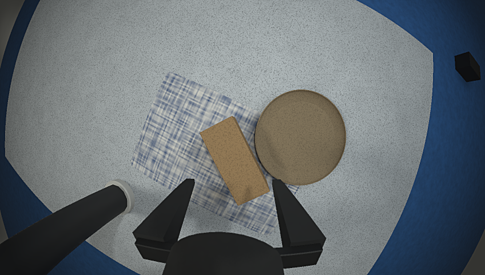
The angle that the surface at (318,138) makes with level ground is 0 deg.
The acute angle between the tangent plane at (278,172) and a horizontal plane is 24 deg.
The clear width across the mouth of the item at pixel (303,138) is 19 cm.
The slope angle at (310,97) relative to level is 23 deg.
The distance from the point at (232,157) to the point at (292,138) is 13 cm.
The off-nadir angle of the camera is 4 deg.
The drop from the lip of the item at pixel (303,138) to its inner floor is 1 cm.
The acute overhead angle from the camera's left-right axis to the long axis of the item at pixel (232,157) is 63 deg.
